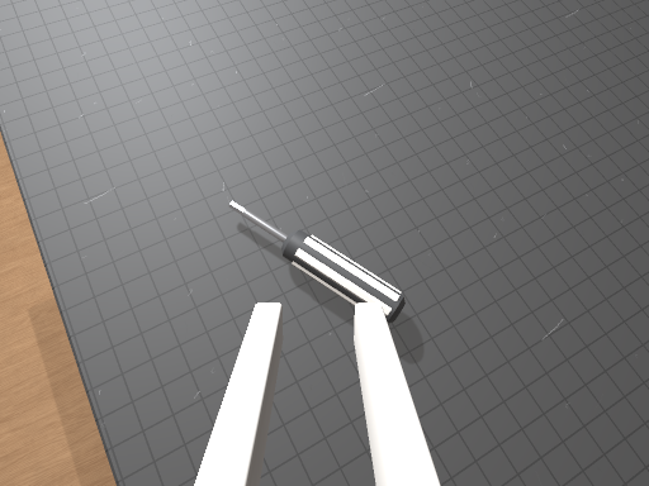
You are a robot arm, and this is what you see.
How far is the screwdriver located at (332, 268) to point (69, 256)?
About 15.2 cm.

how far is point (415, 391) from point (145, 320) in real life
Just about 15.1 cm.

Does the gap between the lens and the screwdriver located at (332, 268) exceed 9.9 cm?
yes

